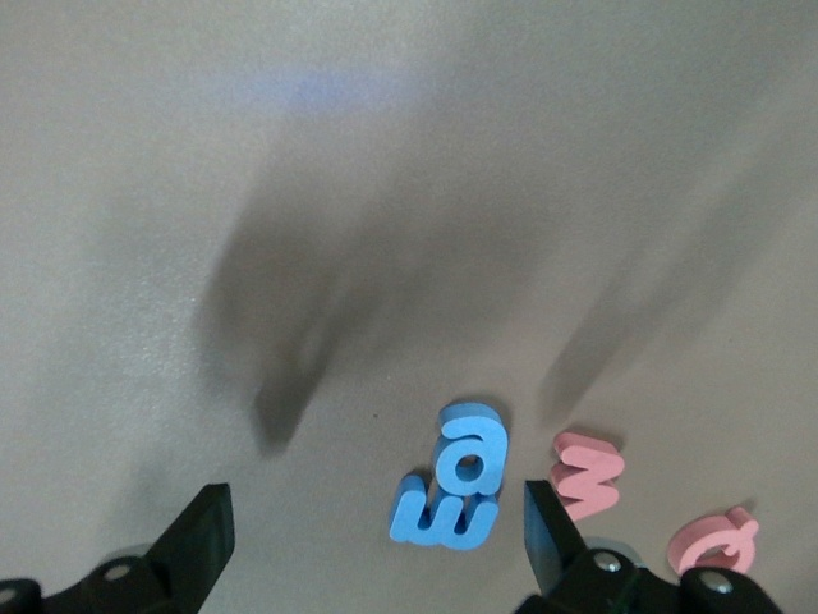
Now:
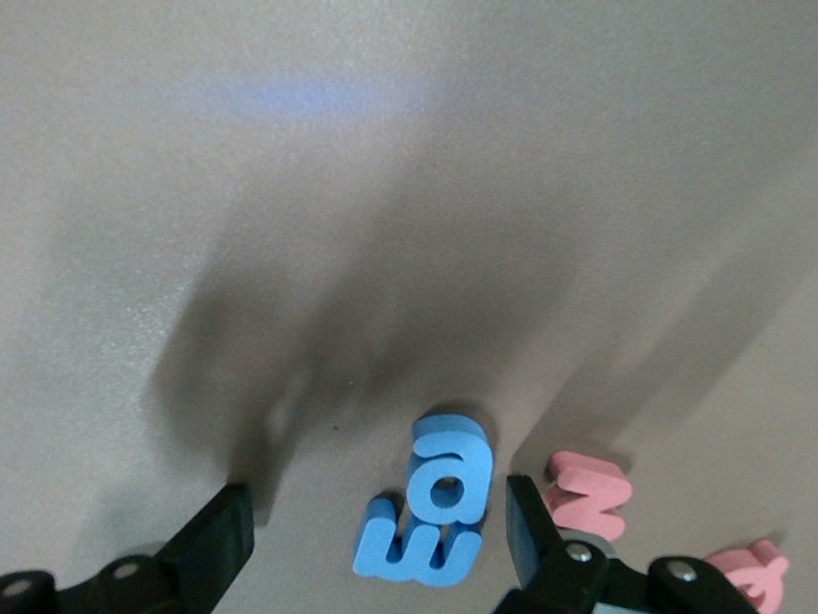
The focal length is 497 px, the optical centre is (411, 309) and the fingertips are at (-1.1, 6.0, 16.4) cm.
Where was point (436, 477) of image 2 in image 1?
[460, 456]
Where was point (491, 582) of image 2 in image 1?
[505, 548]
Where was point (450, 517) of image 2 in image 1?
[471, 489]
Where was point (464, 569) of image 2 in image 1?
[483, 534]
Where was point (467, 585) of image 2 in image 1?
[485, 548]
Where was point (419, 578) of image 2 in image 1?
[445, 543]
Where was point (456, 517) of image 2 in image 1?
[477, 489]
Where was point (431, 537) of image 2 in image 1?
[455, 507]
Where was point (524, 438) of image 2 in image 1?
[533, 421]
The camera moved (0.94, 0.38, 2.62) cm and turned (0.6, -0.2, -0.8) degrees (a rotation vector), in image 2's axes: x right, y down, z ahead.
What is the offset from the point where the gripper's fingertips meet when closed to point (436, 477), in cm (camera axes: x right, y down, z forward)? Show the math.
Same point in image 1: (460, 456)
Lens distortion: small
With the camera's turn undone = (460, 456) rotated by (-0.6, 0.2, 0.8) degrees = (460, 462)
Disparity in x = 460 - 436 = 24 px
Pixels from centre = 460 - 411 = 49 px
Depth = (focal length * move right - pixels from centre * move ahead) / disparity = (497 * 0.94 - 49 * 2.62) / 24 = (467.18 - 128.38) / 24 = 338.8 / 24 = 14.1 cm
Right of the camera = (x - centre x) * depth / focal length = (436 - 411) * 14.1 / 497 = 0.7 cm
Down from the camera = (y - centre y) * depth / focal length = (477 - 309) * 14.1 / 497 = 4.8 cm
From the fingertips = (right, down, depth) - fingertips = (0.7, 4.8, 14.1) - (-1.1, 6.0, 16.4) = (1.8, -1.2, -2.3) cm
Would the fingertips close on that exact spot? maybe
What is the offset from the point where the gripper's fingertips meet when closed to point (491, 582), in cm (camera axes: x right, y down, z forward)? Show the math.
Same point in image 1: (505, 548)
Lens distortion: small
With the camera's turn undone = (505, 548) rotated by (-0.6, 0.2, 0.8) degrees = (504, 556)
Disparity in y = 556 - 582 = -26 px
Pixels from centre = 556 - 309 = 247 px
Depth = (focal length * move down - pixels from centre * move ahead) / disparity = (497 * 0.38 - 247 * 2.62) / (-26) = (188.86 - 647.14) / (-26) = -458.28 / (-26) = 17.6 cm
Right of the camera = (x - centre x) * depth / focal length = (491 - 411) * 17.6 / 497 = 2.8 cm
Down from the camera = (y - centre y) * depth / focal length = (582 - 309) * 17.6 / 497 = 9.7 cm
From the fingertips = (right, down, depth) - fingertips = (2.8, 9.7, 17.6) - (-1.1, 6.0, 16.4) = (3.9, 3.7, 1.2) cm
Would the fingertips close on that exact spot? no
